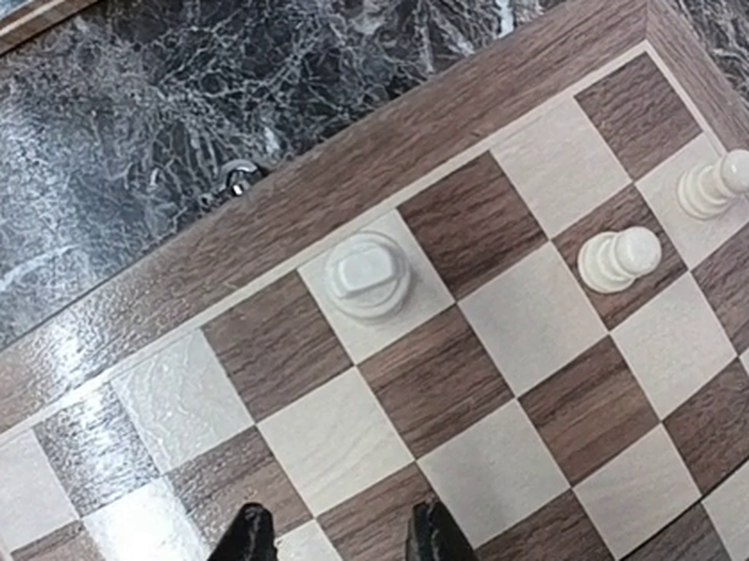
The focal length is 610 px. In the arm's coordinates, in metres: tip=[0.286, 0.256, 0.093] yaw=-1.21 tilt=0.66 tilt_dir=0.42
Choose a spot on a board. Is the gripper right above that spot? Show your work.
Board: pixel (651, 458)
Where the gripper would land: (352, 466)
Gap right in the picture ≈ 0.082 m
Gap up in the picture ≈ -0.003 m
Picture right, in the arm's axes = (cos(yaw), sin(yaw)) = (cos(-1.21), sin(-1.21)) = (0.353, -0.936)
Picture up, in the arm's axes = (-sin(yaw), cos(yaw)) = (0.936, 0.353)
Move = gap right * picture right + gap up * picture up = 0.082 * (0.353, -0.936) + (-0.003) * (0.936, 0.353) = (0.026, -0.078) m
Target = tip + move = (0.286, 0.256) + (0.026, -0.078) = (0.312, 0.178) m
Length of the move = sqrt(0.026^2 + (-0.078)^2) = 0.082 m
Lined up (within 0.02 m)? 0.082 >= 0.02, so no
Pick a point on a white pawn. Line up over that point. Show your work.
White pawn: pixel (710, 186)
Where the gripper would land: (352, 466)
Gap right in the picture ≈ 0.097 m
Gap up in the picture ≈ 0.069 m
Picture right, in the arm's axes = (cos(yaw), sin(yaw)) = (cos(-1.21), sin(-1.21)) = (0.353, -0.936)
Picture up, in the arm's axes = (-sin(yaw), cos(yaw)) = (0.936, 0.353)
Move = gap right * picture right + gap up * picture up = 0.097 * (0.353, -0.936) + 0.069 * (0.936, 0.353) = (0.099, -0.066) m
Target = tip + move = (0.286, 0.256) + (0.099, -0.066) = (0.385, 0.190) m
Length of the move = sqrt(0.099^2 + (-0.066)^2) = 0.119 m
Lined up before the move (within 0.02 m)? 0.119 >= 0.02, so no
